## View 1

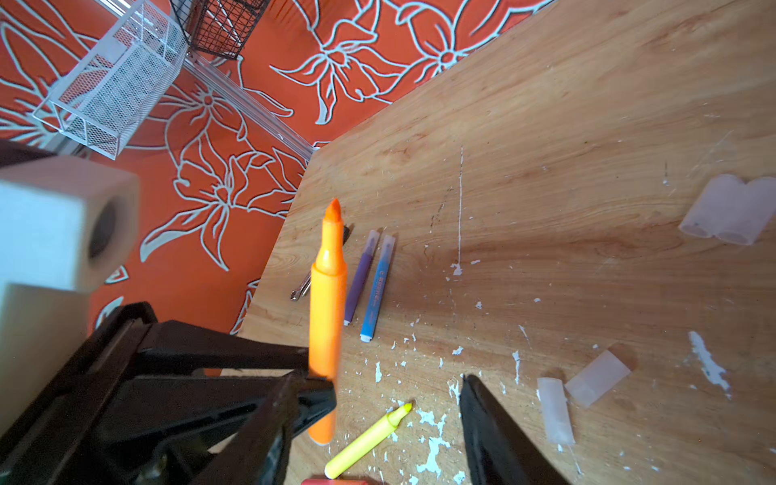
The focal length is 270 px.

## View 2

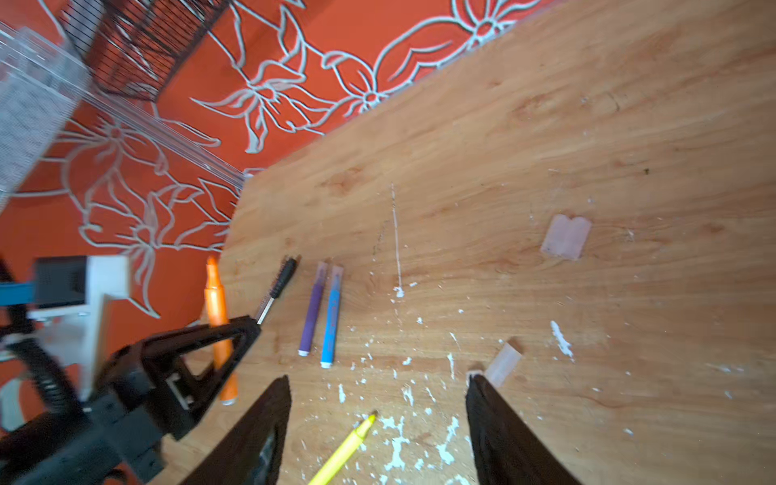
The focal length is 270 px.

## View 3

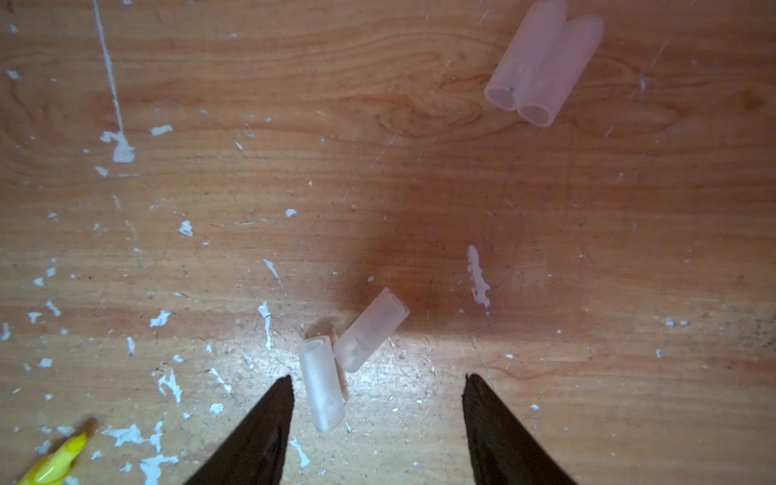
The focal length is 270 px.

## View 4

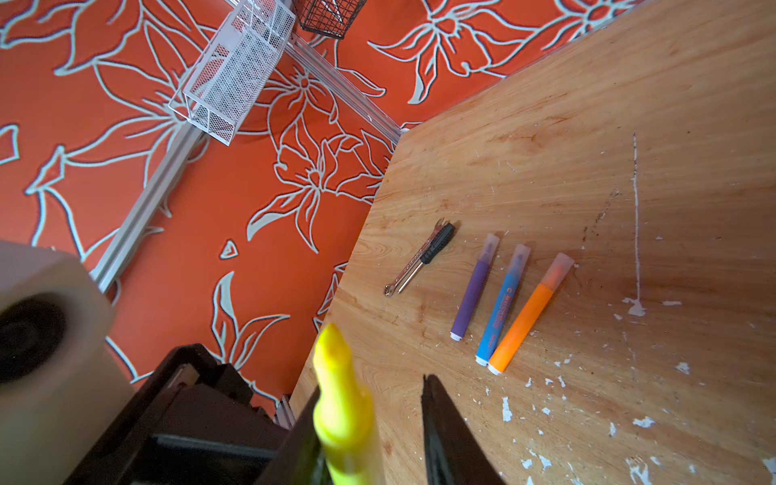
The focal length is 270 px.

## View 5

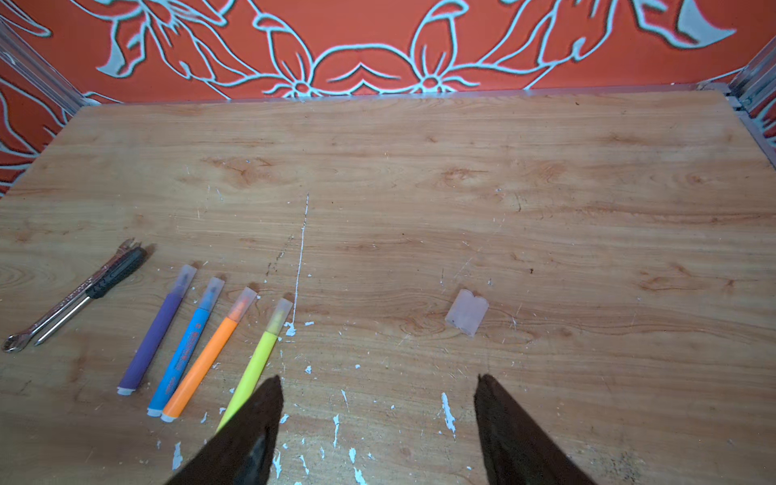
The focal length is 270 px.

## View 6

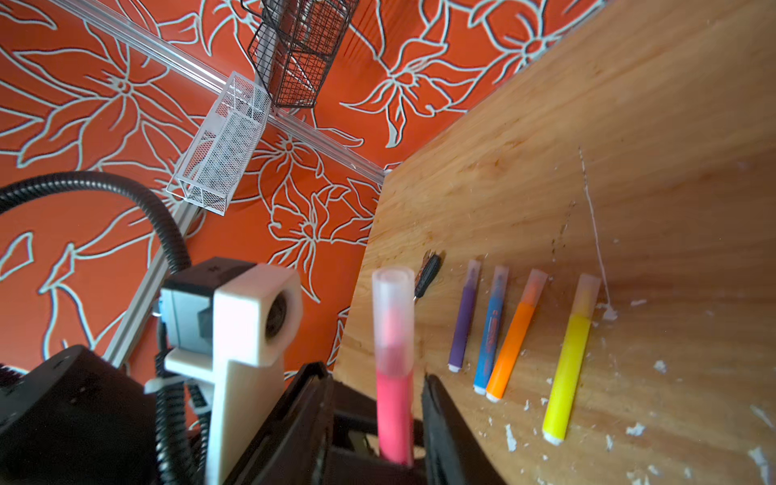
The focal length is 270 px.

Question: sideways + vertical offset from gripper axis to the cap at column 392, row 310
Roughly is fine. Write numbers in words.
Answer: One centimetre right, then two centimetres up.

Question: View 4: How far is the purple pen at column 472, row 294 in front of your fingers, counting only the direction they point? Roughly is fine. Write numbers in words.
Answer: Twenty-one centimetres.

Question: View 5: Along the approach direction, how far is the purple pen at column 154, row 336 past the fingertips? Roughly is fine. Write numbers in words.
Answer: Sixteen centimetres.

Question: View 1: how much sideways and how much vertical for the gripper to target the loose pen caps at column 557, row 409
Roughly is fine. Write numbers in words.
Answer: Twelve centimetres right, then nine centimetres down.

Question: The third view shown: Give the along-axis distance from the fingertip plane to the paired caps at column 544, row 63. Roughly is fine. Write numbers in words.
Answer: Seven centimetres.

